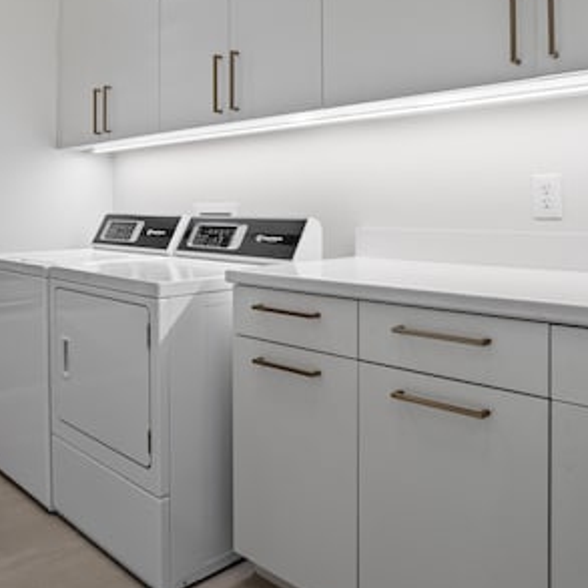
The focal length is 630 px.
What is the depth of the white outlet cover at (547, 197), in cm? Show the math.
Edges: (547, 173), (548, 221)
Real size ≈ 13.2 cm
Apparent size = √((548 − 547)² + (221 − 173)²) = 48 px
Depth = focal length × real size / apparent size = 630 × 13.2 / 48 = 173.2 cm
